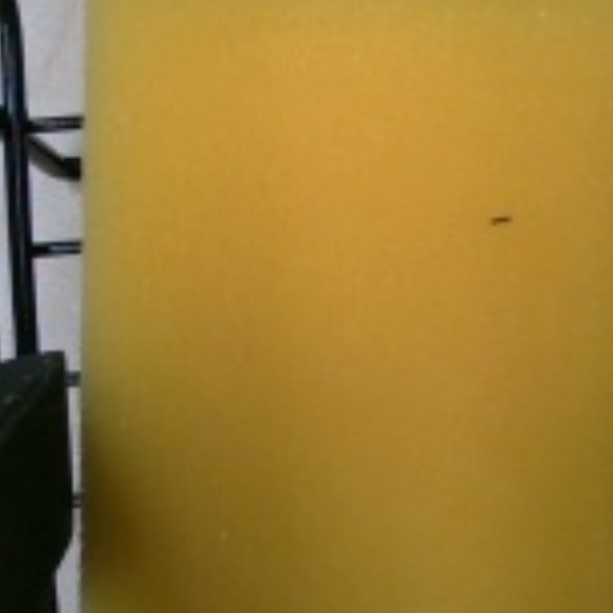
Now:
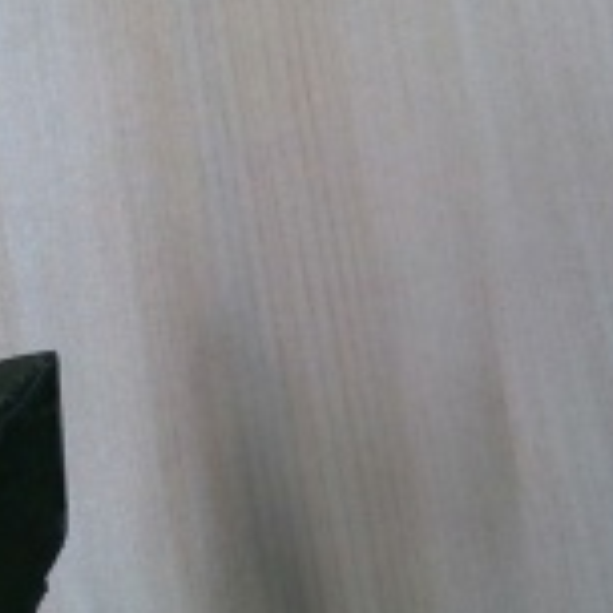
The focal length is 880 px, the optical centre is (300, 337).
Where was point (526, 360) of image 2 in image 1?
out of view
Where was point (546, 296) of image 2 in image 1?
out of view
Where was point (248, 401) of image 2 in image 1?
out of view
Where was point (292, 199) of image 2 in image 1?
out of view
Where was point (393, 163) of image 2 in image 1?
out of view
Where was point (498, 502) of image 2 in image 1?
out of view
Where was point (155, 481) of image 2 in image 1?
out of view
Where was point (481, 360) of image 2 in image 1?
out of view
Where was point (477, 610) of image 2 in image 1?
out of view
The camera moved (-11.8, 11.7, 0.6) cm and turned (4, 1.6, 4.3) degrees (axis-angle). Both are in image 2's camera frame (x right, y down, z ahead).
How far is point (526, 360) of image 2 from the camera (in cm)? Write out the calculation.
Match in image 1: out of view, so can't triangulate
Depth ≈ 14.3 cm
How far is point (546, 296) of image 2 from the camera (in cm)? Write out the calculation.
Match in image 1: out of view, so can't triangulate
Depth ≈ 14.4 cm
